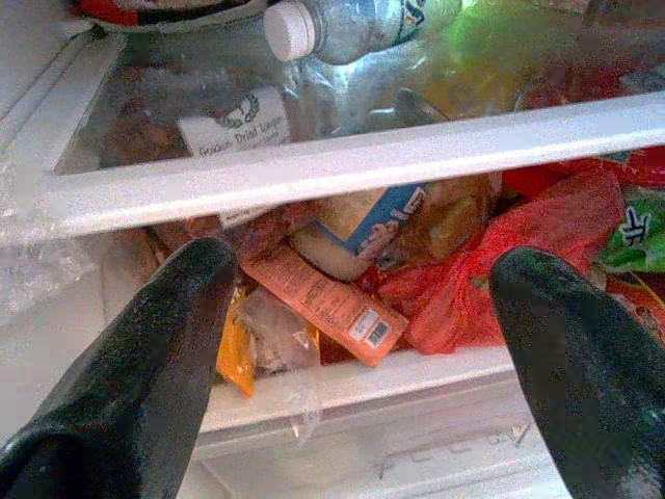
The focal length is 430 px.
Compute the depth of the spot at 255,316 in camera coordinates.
311 mm
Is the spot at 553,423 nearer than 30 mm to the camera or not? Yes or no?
no
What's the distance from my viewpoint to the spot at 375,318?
313 mm
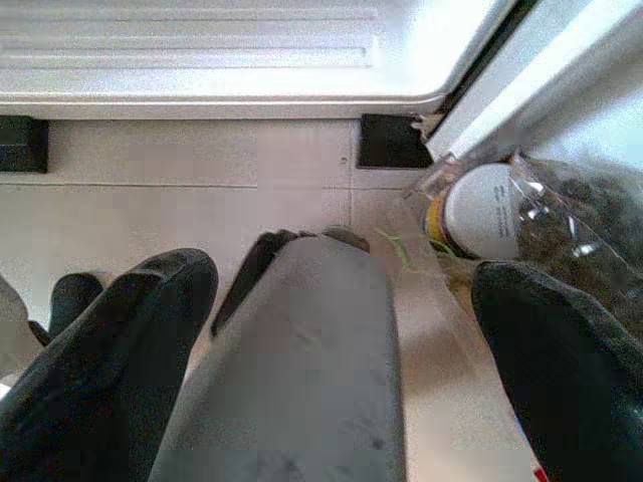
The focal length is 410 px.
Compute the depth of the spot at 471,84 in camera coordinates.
336 mm
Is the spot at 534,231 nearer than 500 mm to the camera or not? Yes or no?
yes
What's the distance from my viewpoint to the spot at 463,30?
340 mm
